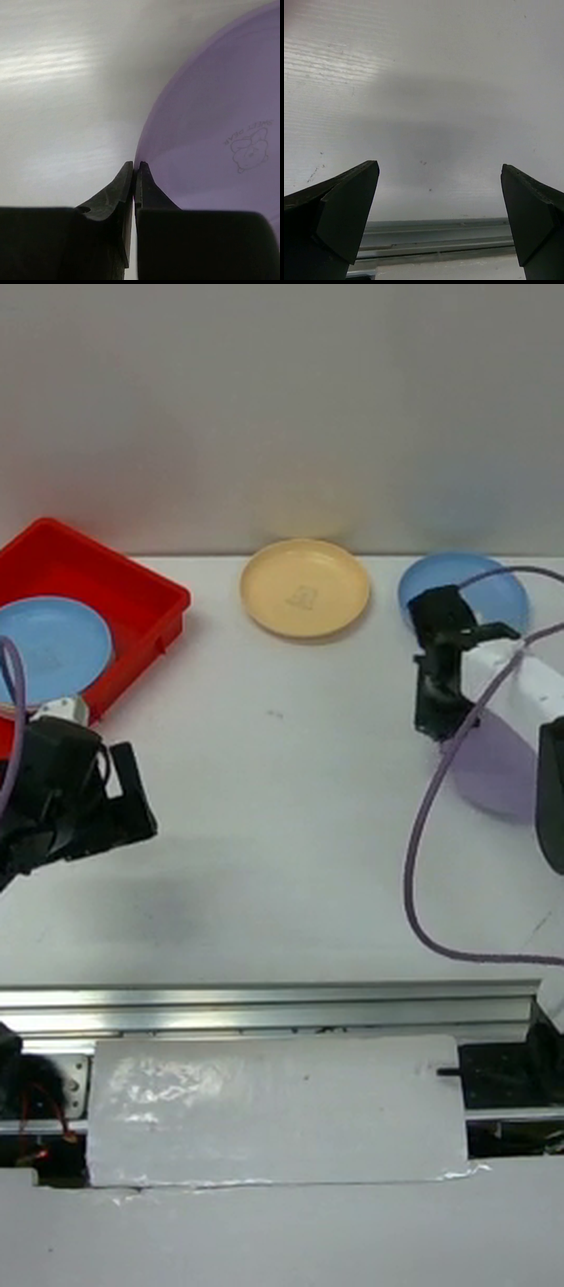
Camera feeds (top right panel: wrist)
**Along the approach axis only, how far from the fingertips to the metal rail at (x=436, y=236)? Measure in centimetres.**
2.3 cm.

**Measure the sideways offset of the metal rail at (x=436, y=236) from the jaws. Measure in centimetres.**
1.0 cm left.

